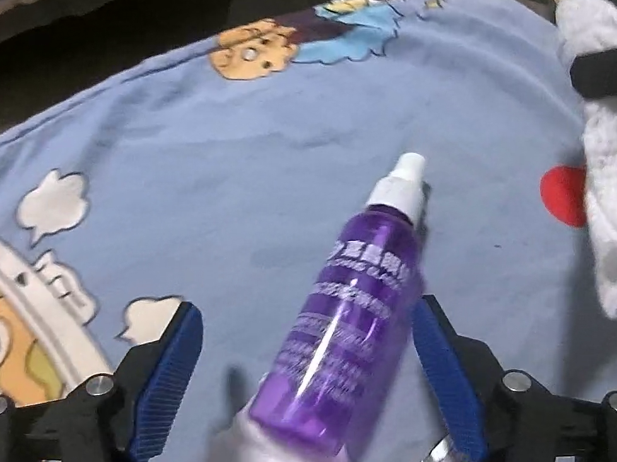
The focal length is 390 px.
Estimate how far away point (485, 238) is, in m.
0.162
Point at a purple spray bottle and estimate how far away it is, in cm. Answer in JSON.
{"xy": [306, 403], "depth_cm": 10.5}
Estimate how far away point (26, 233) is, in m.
0.164
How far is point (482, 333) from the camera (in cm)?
14.1
